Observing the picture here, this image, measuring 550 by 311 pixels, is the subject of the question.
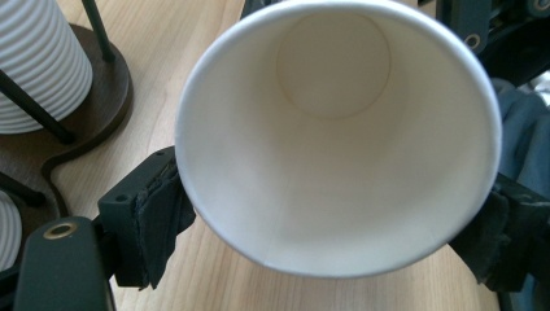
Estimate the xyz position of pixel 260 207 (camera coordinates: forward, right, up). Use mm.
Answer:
(81, -4, -15)

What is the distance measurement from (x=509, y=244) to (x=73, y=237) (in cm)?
9.5

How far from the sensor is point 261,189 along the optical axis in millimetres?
85

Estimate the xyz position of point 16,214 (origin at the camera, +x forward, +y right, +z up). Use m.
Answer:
(0.139, -0.129, -0.030)

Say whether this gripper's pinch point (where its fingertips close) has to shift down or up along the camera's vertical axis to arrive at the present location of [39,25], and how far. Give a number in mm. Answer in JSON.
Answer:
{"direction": "up", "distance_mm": 67}

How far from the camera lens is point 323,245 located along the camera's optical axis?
0.077m

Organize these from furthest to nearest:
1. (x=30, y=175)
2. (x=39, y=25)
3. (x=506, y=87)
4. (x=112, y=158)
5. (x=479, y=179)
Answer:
1. (x=506, y=87)
2. (x=112, y=158)
3. (x=30, y=175)
4. (x=39, y=25)
5. (x=479, y=179)

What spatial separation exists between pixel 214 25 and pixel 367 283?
22.9cm

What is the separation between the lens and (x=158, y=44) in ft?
0.717

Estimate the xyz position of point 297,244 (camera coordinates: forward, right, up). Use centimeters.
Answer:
(7.7, 0.7, -2.5)

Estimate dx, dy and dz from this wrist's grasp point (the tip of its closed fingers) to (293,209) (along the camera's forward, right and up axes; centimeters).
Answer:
(-2.7, -0.5, -1.0)

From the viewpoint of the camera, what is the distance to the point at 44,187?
151mm

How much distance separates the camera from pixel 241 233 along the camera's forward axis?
0.073m

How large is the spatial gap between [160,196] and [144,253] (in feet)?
0.045

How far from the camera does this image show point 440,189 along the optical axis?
67 millimetres

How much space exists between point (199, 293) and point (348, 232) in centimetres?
11.2

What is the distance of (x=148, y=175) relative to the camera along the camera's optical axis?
0.237ft

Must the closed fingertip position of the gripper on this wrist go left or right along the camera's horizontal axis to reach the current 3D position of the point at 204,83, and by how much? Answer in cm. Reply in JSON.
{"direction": "left", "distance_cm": 2.5}

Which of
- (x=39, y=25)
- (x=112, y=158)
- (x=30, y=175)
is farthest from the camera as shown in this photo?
(x=112, y=158)

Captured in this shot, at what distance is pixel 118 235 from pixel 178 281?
0.349 feet

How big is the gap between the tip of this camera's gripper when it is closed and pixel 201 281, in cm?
9.4

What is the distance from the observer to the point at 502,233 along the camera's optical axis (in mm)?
63

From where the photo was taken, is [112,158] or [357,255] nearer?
[357,255]

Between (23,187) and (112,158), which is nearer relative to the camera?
(23,187)

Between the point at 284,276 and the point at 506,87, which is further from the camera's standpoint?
the point at 506,87

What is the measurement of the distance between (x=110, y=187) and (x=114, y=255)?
12.2cm

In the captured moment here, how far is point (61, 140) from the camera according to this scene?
0.520ft
